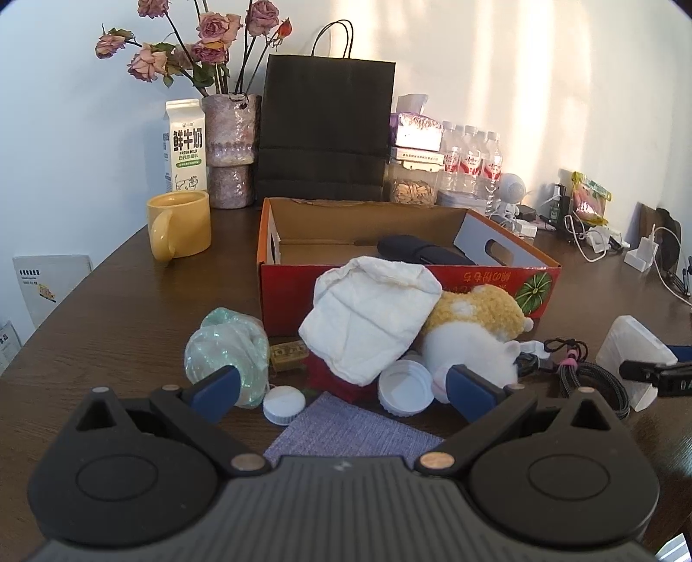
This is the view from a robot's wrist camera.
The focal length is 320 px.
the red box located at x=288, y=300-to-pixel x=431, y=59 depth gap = 0.342m.
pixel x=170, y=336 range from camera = 0.269m.
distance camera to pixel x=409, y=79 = 0.632m.
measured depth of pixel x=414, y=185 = 0.640m.
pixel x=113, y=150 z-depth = 0.618m.
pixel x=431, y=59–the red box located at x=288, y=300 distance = 0.699m.
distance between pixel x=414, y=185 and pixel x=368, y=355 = 0.518m.
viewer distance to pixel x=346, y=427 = 0.190m.
